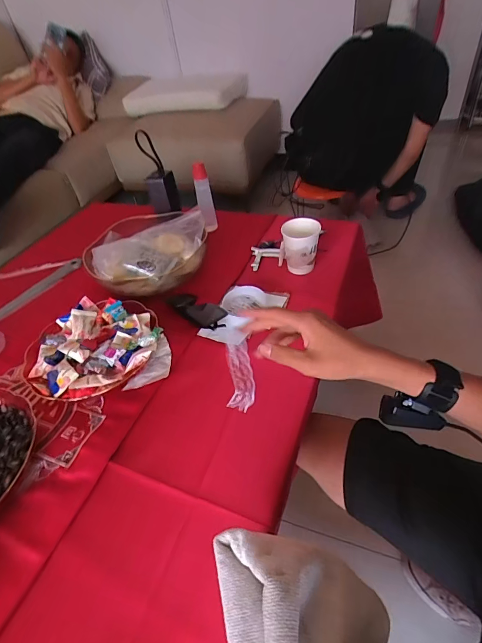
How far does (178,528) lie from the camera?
0.375 meters

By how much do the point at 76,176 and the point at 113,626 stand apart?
1461 mm

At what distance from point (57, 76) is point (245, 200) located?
2.683ft

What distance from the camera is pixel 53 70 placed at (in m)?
1.234

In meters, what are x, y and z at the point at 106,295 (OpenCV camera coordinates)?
(-0.245, -0.047, 0.622)

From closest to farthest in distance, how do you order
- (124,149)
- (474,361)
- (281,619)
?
(281,619) < (474,361) < (124,149)

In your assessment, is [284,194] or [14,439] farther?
[284,194]

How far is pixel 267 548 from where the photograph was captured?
0.960 ft

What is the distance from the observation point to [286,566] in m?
0.275

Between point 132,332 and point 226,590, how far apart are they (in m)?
0.350

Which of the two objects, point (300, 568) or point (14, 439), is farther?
point (14, 439)

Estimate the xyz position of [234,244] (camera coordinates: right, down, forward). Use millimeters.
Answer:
(-16, -178, 790)

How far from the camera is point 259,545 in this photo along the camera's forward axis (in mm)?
296

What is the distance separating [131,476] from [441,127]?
1.830 m

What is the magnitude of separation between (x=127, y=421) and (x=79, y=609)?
0.196m

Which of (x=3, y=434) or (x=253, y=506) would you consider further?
(x=3, y=434)

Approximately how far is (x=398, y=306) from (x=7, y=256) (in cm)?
128.0

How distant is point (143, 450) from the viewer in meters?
0.435

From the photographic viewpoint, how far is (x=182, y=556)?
358 mm

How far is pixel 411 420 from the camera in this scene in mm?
407

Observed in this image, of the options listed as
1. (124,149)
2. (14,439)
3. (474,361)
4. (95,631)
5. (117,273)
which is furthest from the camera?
(124,149)

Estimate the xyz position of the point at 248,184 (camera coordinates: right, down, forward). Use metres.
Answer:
(0.030, -0.554, 1.389)

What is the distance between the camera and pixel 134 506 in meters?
0.394
